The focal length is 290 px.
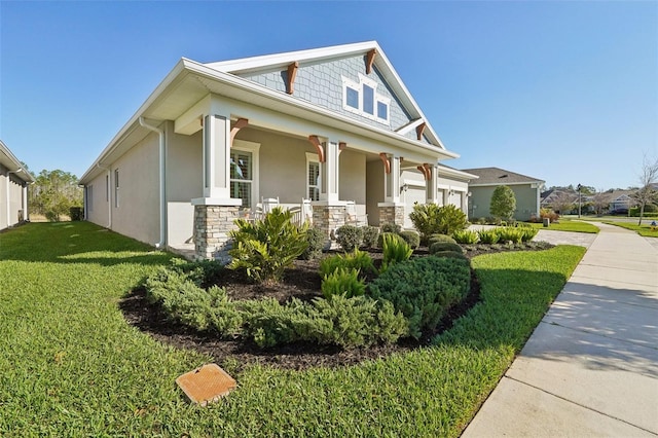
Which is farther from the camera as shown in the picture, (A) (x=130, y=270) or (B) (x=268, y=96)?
(B) (x=268, y=96)

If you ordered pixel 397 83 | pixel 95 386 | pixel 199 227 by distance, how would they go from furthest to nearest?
pixel 397 83 → pixel 199 227 → pixel 95 386

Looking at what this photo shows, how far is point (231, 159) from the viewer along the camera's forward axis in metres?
9.23

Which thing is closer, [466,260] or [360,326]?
[360,326]

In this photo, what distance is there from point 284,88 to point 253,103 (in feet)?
5.34

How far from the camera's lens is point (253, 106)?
719 centimetres

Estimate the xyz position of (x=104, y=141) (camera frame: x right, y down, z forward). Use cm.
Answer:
(-1131, -391, 1461)

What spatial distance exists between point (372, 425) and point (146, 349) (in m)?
2.28

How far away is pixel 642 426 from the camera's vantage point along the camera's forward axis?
194 cm

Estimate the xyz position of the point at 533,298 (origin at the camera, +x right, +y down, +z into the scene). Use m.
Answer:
(3.11, 1.21, 4.42)

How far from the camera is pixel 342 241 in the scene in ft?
26.5

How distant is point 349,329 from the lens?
288 cm

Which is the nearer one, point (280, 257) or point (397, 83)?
point (280, 257)

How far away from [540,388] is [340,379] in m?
1.61

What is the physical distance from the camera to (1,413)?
1923 mm

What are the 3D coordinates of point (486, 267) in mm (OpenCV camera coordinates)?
(3528, 1092, 6484)

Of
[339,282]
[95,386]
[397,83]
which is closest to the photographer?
[95,386]

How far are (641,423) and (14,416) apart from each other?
417 centimetres

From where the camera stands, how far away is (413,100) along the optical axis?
492 inches

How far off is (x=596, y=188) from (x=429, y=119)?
74077 mm

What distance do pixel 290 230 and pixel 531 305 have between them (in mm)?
3795

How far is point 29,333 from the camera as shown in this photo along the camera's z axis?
3105 millimetres

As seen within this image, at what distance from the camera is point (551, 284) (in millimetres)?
5227
